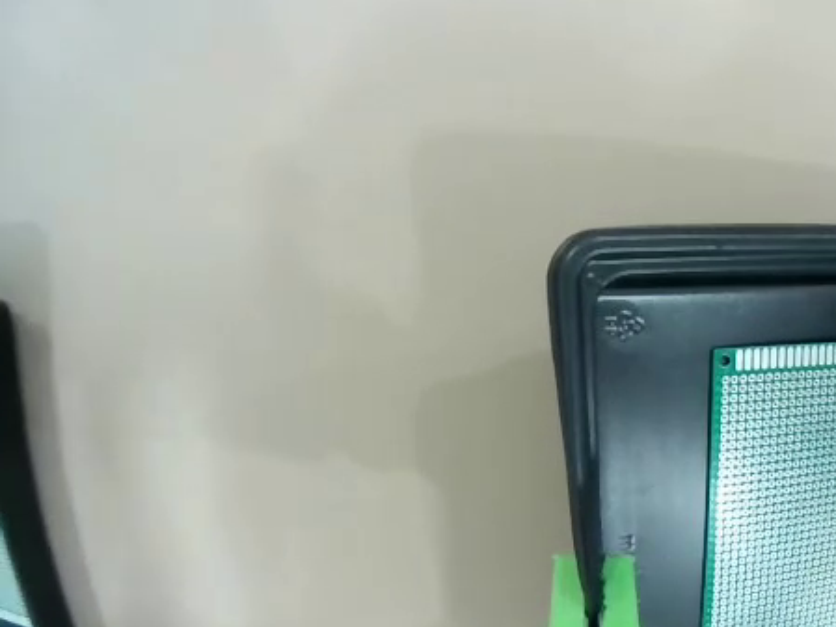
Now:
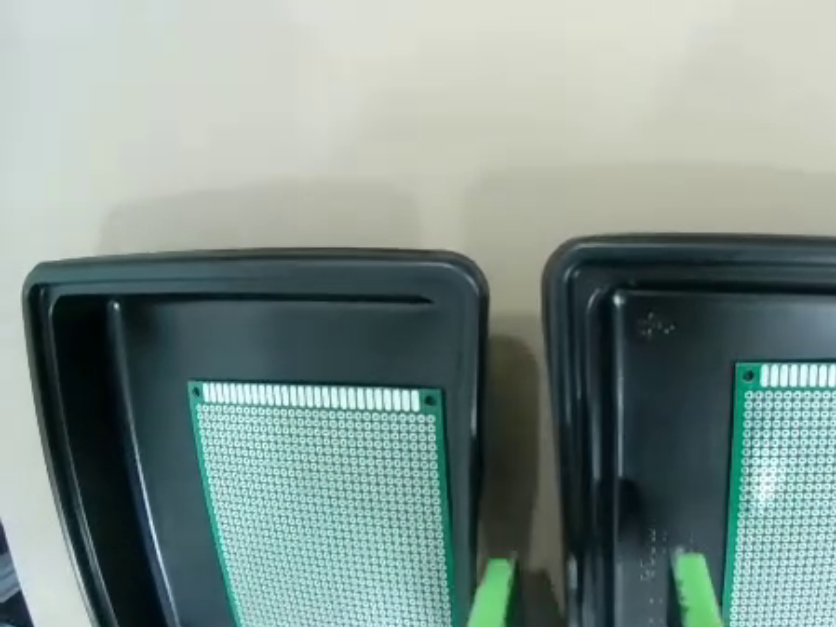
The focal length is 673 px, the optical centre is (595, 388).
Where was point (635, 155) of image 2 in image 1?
[82, 205]
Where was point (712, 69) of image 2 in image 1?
[121, 133]
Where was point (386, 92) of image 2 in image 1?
out of view
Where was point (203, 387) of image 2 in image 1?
out of view
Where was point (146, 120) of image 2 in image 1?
out of view
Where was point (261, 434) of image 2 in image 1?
out of view
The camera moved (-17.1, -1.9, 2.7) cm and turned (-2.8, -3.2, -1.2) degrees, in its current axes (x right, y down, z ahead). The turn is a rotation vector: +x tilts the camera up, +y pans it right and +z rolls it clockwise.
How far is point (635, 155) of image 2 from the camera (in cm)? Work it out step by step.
Match in image 1: (82, 205)
Lens distortion: too large to triangulate
Depth by eye: about 15.3 cm
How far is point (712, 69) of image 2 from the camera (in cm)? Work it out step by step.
Match in image 1: (121, 133)
Lens distortion: too large to triangulate
Depth by eye: about 14.7 cm
